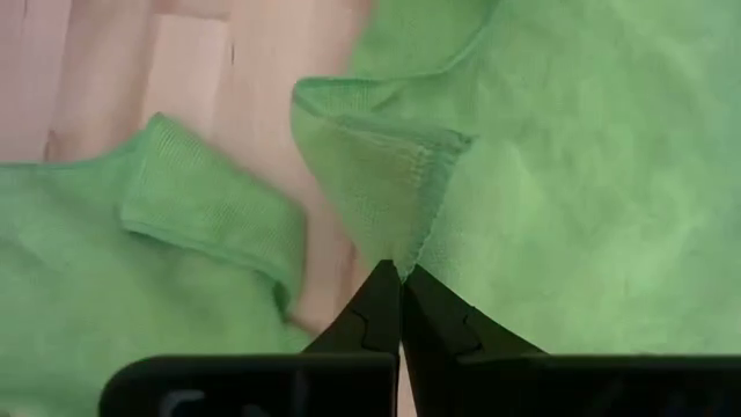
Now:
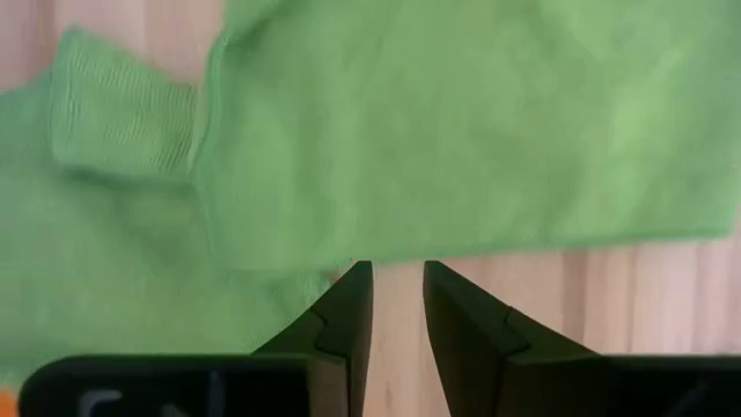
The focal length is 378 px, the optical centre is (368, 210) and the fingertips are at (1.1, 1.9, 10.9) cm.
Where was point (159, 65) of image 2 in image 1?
[223, 151]
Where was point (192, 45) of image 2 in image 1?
[251, 139]
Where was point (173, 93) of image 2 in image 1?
[232, 177]
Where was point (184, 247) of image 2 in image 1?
[216, 305]
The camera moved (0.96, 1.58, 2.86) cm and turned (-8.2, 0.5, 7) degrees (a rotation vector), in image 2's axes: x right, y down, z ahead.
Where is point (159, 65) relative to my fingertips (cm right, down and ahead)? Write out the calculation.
In image 1: (223, 151)
Lens distortion: small
With the camera's turn undone = (223, 151) rotated by (8.2, -0.5, -7) degrees = (205, 113)
Parallax in y = 113 - 65 = 48 px
Pixels from centre = 113 - 210 = -97 px
Depth = (focal length * move down - pixels from centre * move ahead) / parallax = (378 * 1.58 - (-97) * 2.86) / 48 = (597.24 - (-277.42)) / 48 = 874.66 / 48 = 18.2 cm
Right of the camera: about -10.2 cm
Down from the camera: about -7.1 cm
Offset = (right, down, depth) - fingertips = (-10.2, -7.1, 18.2) - (1.1, 1.9, 10.9) = (-11.3, -9.0, 7.3) cm
Between the fingers? no
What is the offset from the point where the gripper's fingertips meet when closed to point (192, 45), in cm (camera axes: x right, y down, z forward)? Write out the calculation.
In image 1: (251, 139)
Lens distortion: small
With the camera's turn undone = (251, 139) rotated by (8.2, -0.5, -7) degrees = (232, 97)
Parallax in y = 97 - 45 = 52 px
Pixels from centre = 97 - 210 = -113 px
Depth = (focal length * move down - pixels from centre * move ahead) / parallax = (378 * 1.58 - (-113) * 2.86) / 52 = (597.24 - (-323.18)) / 52 = 920.42 / 52 = 17.7 cm
Right of the camera = (x - centre x) * depth / focal length = (192 - 368) * 17.7 / 378 = -8.2 cm
Down from the camera = (y - centre y) * depth / focal length = (45 - 210) * 17.7 / 378 = -7.7 cm
Offset = (right, down, depth) - fingertips = (-8.2, -7.7, 17.7) - (1.1, 1.9, 10.9) = (-9.3, -9.6, 6.8) cm
Between the fingers? no
